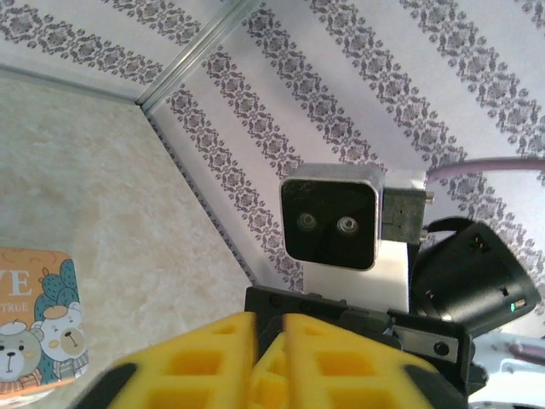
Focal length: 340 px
Compute the depth of the tin seen at 34,332 in camera coordinates. In m, please.
Approximately 0.289 meters.
Depth reading at the point at 299,192 (m)?
I'd say 0.146 meters.
Depth to the point at 63,141, please. In m, please.
The depth is 0.548 meters.
the depth at the point at 87,335 (m)?
The point at 87,335 sits about 0.399 meters away.
Quick one: depth of the point at 379,233 (m)?
It's about 0.144 meters away.
From the camera, how far is the point at 442,291 (m)?
About 0.197 meters.
how far is it the point at 87,335 to the tin seen at 34,332
In m, please.
About 0.119 meters.
Tell me the distance from the camera to the point at 456,30. In m, please.
Roughly 0.621 meters from the viewpoint.
